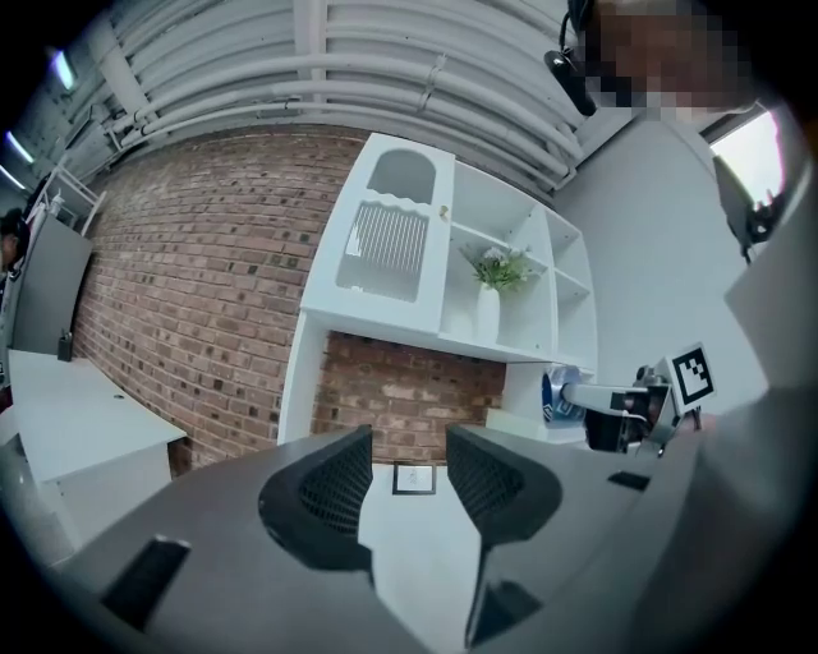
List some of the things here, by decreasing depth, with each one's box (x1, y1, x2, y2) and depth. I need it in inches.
1. white vase: [475, 284, 500, 344], 21.5 in
2. green plant: [460, 247, 536, 291], 21.1 in
3. white cabinet: [302, 134, 455, 333], 17.2 in

